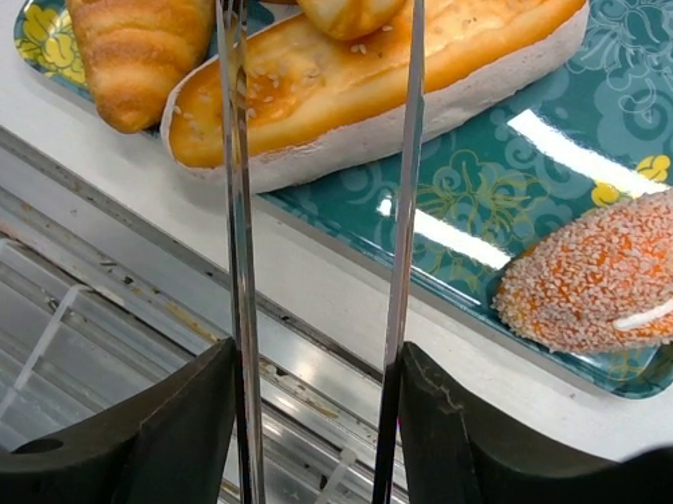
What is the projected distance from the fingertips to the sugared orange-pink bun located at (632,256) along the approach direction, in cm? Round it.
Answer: Close to 6 centimetres.
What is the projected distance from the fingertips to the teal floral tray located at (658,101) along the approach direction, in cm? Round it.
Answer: Close to 16 centimetres.
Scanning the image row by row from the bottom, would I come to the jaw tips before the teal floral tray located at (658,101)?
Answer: Yes.
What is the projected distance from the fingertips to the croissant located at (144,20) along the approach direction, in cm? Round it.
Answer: Close to 17 centimetres.
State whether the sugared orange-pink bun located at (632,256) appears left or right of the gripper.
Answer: Easy: right.
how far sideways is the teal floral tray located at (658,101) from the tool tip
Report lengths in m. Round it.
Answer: Looks like 0.17 metres to the right.
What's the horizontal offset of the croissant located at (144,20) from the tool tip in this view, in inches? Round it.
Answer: About 3 inches to the left.
